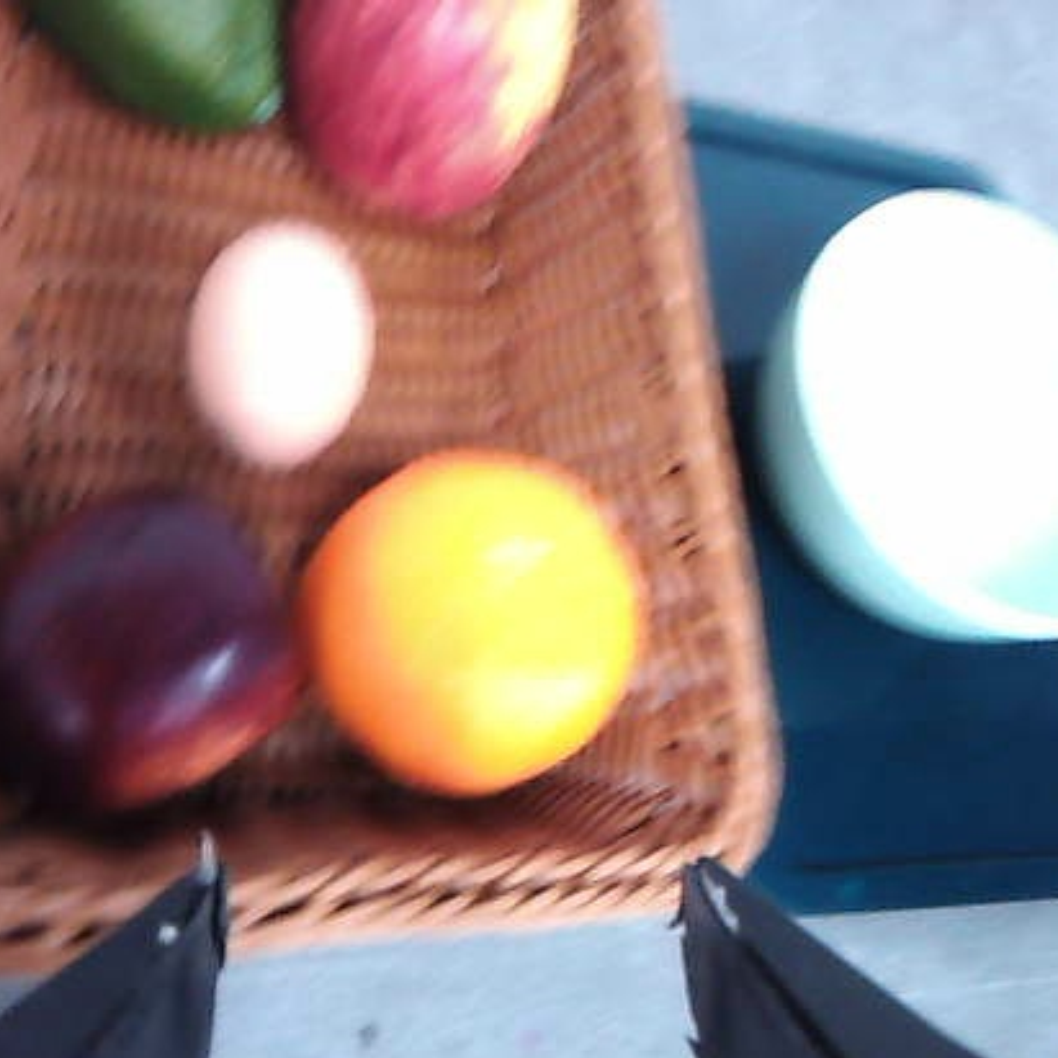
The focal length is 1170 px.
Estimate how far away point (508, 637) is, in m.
0.249
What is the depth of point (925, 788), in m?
0.367
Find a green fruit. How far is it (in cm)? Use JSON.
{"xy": [189, 63], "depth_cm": 29.0}
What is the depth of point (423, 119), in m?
0.292
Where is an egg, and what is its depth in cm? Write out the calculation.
Position in the image: (281, 328)
Opposite edges: (280, 222), (280, 467)
Size in pixels = 467 - 222 = 245 px
True size: about 6.0 cm
Distance from the camera = focal length * true size / size in pixels = 1170 * 6.0 / 245 = 28.7 cm
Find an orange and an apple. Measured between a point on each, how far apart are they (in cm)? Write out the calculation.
Orange: pixel (469, 593), depth: about 24.9 cm
Apple: pixel (418, 96), depth: about 28.8 cm
Gap in the image plane: about 12.3 cm
Depth gap = 28.8 - 24.9 = 3.9 cm
Total distance = sqrt(gap in the image plane^2 + depth gap^2) = sqrt(12.3^2 + 3.9^2) = 12.9 cm
